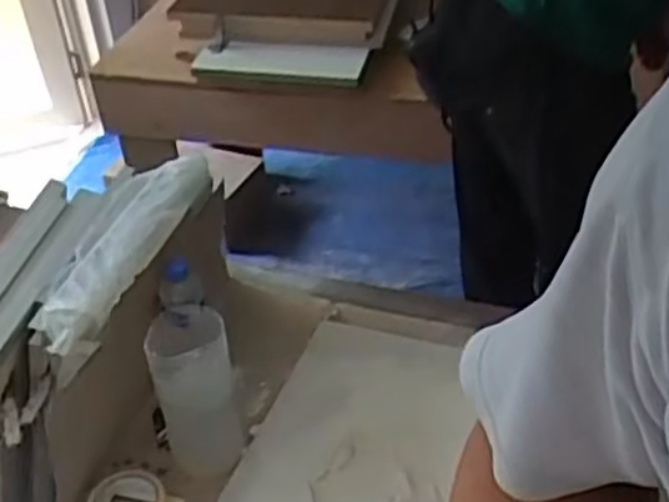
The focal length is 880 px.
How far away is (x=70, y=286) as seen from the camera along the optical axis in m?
1.165

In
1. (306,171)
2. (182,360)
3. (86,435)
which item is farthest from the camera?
(306,171)

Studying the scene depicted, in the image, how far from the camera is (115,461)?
130.1 cm

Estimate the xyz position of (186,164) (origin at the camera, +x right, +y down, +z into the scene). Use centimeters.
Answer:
(-22.7, -13.3, 135.9)

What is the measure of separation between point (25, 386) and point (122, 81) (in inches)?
35.13

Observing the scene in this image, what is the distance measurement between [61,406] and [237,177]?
1.302 m

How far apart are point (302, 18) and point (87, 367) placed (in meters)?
1.009

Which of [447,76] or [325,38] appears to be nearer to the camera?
[447,76]

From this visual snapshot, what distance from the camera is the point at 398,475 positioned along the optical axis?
3.931ft

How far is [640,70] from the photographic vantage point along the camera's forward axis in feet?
5.262

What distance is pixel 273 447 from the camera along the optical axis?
1.240m

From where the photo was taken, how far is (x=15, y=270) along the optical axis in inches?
48.88

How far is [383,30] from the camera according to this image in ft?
5.963

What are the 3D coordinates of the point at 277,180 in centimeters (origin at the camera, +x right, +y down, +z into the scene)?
(-16.7, -20.7, 260.0)

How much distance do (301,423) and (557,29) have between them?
0.657 meters

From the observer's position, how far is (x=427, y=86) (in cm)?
128.9

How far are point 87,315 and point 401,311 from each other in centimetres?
56.5

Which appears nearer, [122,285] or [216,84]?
[122,285]

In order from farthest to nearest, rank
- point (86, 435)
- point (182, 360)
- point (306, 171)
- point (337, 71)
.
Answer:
point (306, 171)
point (337, 71)
point (86, 435)
point (182, 360)

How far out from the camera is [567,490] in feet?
1.301

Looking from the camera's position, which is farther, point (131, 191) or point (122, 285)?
point (131, 191)

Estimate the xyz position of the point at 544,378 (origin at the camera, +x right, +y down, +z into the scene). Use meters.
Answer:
(0.086, 0.052, 0.362)

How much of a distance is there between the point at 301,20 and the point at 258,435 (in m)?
0.969
